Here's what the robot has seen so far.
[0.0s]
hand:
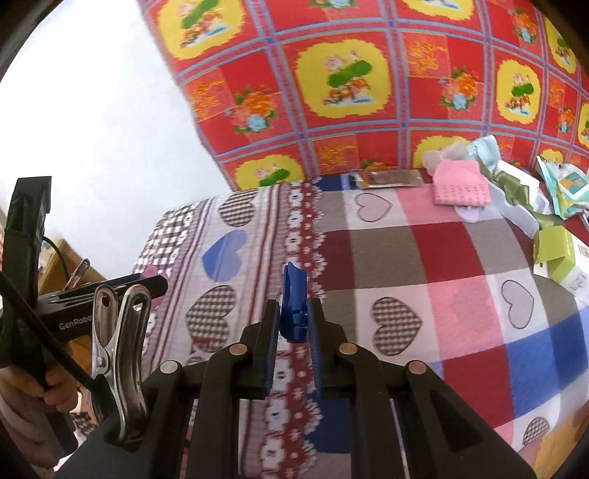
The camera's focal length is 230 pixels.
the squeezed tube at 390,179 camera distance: 11.5 inches
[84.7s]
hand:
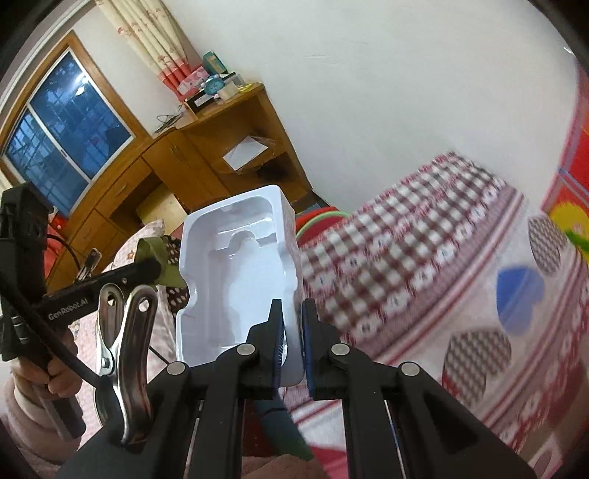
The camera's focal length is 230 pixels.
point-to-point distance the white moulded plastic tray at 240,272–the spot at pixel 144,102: 82.6 inches
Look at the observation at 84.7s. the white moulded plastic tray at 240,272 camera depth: 5.5 inches
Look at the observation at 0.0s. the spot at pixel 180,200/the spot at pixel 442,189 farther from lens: the spot at pixel 180,200
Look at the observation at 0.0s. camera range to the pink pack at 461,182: 8.8 inches
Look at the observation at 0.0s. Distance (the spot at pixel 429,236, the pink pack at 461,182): 3.5 inches
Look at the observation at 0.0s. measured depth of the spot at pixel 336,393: 2.5 inches
